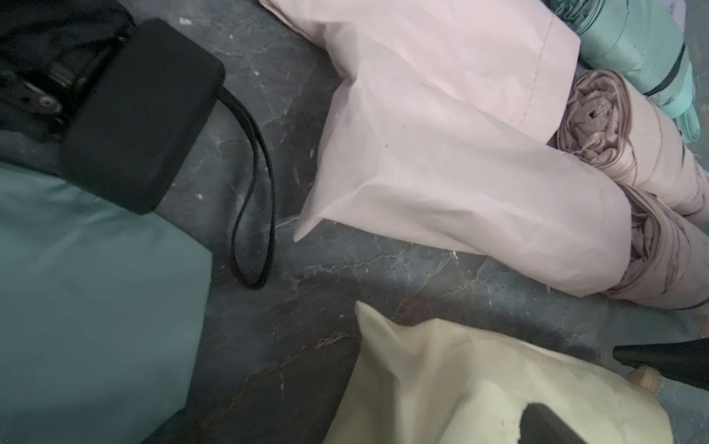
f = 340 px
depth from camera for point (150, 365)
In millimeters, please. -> 93 mm
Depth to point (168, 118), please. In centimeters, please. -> 9.8 cm
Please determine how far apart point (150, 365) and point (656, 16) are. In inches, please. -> 13.9 in
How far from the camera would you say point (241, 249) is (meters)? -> 0.127 m
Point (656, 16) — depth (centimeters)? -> 24.4 cm
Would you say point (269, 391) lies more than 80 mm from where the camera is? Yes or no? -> Yes
